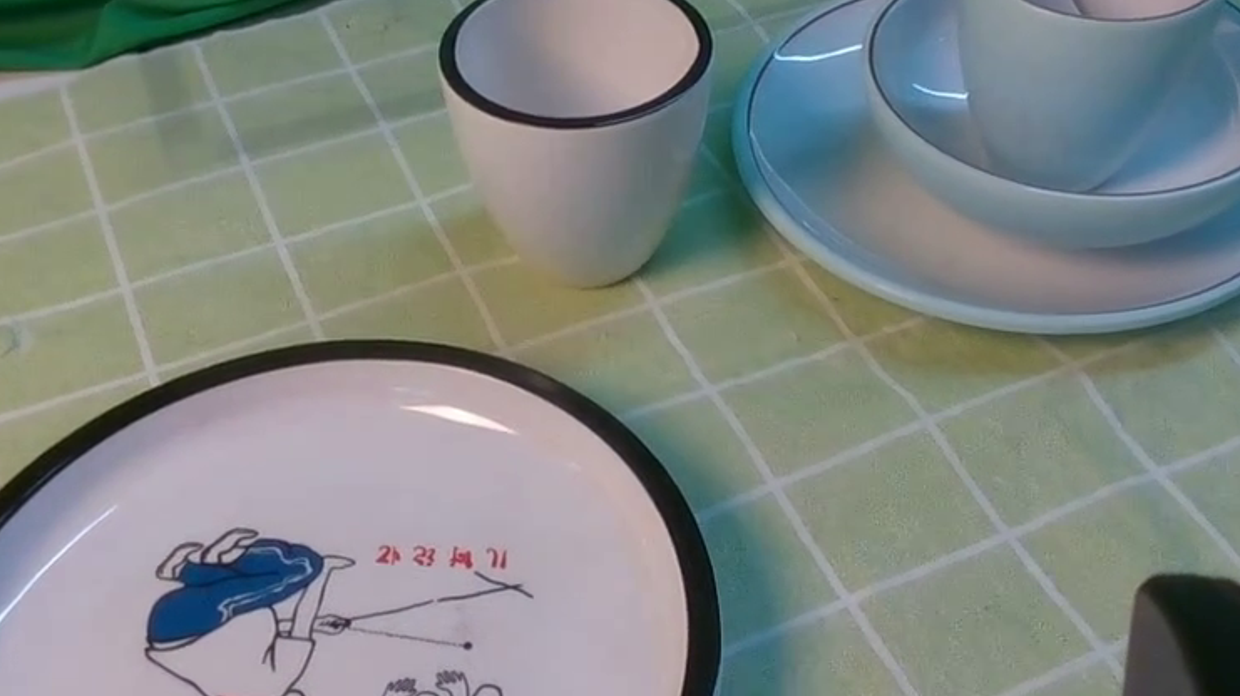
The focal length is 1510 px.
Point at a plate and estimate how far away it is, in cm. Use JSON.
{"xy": [307, 646], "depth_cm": 36.4}
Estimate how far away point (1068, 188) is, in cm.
46.0
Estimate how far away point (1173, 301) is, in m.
0.426
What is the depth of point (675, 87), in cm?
40.7
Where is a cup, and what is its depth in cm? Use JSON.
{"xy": [574, 56], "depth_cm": 44.8}
